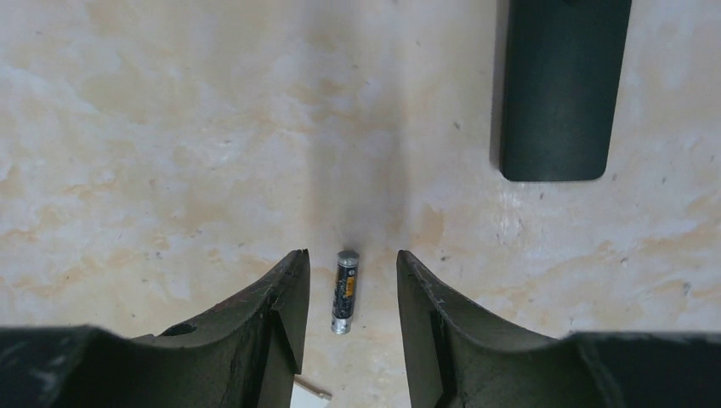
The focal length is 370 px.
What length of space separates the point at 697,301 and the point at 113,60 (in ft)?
0.928

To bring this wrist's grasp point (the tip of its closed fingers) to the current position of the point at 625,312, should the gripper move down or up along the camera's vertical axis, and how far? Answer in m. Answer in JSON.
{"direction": "down", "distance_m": 0.029}

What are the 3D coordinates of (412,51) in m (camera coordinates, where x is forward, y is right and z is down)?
(0.146, 0.021, -0.062)

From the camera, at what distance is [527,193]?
15.8cm

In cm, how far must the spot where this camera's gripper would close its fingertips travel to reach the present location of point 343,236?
2.7

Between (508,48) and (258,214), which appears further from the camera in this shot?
(258,214)

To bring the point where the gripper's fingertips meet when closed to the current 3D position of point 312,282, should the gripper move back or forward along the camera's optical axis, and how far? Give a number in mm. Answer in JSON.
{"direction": "forward", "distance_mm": 35}

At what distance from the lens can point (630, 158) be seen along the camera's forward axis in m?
0.149

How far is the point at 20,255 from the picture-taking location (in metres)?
0.200

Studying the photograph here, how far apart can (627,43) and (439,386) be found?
0.144 meters

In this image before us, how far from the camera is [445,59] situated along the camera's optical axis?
145 mm

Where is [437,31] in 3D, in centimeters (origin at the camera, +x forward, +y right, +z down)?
(14.2, 3.0, -6.8)

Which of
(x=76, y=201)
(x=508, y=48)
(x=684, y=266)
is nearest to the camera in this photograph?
(x=508, y=48)

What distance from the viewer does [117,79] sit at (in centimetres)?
16.3

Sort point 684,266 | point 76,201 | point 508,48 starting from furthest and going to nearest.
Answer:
point 76,201, point 684,266, point 508,48

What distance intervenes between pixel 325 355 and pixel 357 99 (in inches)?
5.28

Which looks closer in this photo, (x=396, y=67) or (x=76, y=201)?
(x=396, y=67)

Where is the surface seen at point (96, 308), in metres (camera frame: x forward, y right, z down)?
(0.206, -0.150, 0.058)

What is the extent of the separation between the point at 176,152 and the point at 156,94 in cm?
2.7

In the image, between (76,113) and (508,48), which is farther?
(76,113)

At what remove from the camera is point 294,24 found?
14.7 centimetres

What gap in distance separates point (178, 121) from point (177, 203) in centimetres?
4.0

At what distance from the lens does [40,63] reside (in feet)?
0.539

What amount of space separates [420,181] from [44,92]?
178 millimetres

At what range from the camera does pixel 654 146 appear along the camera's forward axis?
0.480 ft

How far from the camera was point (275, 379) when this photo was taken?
8.6 cm

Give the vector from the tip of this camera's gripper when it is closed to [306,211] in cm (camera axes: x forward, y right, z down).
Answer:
(2.3, -2.1, -1.8)
